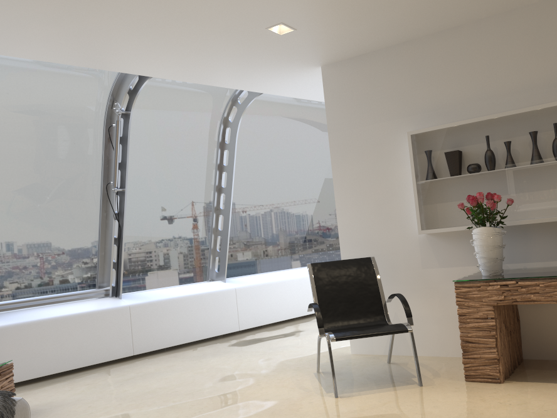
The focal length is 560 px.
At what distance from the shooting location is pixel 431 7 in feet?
14.5

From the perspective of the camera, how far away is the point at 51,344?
5802mm

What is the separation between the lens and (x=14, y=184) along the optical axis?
19.3 ft

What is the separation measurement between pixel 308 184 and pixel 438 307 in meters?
4.16

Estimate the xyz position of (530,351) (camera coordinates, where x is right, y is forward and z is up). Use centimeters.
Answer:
(208, 454, -117)

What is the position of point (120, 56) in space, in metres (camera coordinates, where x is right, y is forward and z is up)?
(-1.37, 4.85, 1.31)

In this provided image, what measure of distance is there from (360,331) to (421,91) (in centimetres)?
229

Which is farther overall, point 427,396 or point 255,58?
point 255,58

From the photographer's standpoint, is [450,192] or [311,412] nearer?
[311,412]

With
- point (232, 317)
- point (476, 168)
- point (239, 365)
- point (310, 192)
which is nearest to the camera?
point (476, 168)

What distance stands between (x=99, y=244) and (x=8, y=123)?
1678mm

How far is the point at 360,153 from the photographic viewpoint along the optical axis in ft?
17.8

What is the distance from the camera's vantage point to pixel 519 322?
14.9 ft

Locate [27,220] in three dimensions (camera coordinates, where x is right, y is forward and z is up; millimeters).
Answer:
(-2693, 6027, -125)

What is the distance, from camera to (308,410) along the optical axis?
3813 millimetres

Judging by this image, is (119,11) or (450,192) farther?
(450,192)

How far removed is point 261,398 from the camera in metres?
4.22

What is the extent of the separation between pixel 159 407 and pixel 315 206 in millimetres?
5210

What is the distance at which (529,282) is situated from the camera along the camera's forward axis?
3.82 meters

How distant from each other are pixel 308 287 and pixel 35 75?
470 centimetres

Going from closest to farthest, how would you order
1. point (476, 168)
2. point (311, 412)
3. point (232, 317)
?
point (311, 412) → point (476, 168) → point (232, 317)

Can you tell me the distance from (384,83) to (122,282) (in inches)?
147

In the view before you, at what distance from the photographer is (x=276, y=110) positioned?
7.93m
